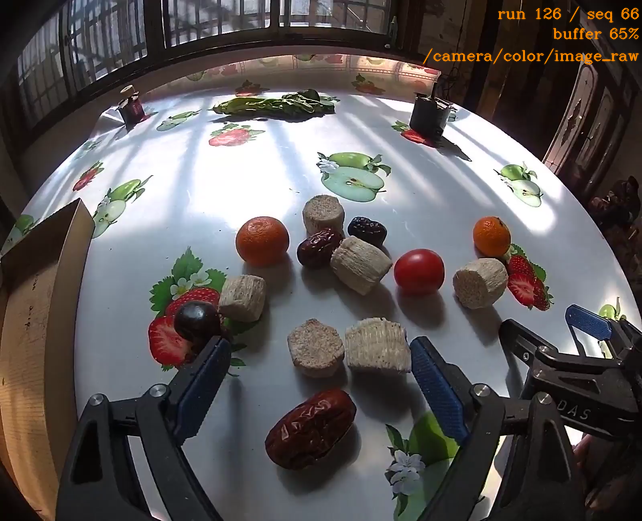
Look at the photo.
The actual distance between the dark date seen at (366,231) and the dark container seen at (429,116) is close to 0.263 meters.
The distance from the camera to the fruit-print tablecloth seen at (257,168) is 0.218 meters.
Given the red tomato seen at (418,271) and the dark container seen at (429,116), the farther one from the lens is the dark container.
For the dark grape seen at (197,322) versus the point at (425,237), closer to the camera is the dark grape seen at (197,322).
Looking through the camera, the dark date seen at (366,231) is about 0.156 meters away.
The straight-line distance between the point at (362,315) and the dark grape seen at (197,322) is 0.089 meters.
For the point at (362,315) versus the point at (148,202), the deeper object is the point at (148,202).
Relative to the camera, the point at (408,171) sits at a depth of 0.233 meters.
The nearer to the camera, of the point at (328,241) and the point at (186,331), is the point at (186,331).
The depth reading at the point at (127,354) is 0.111 meters.
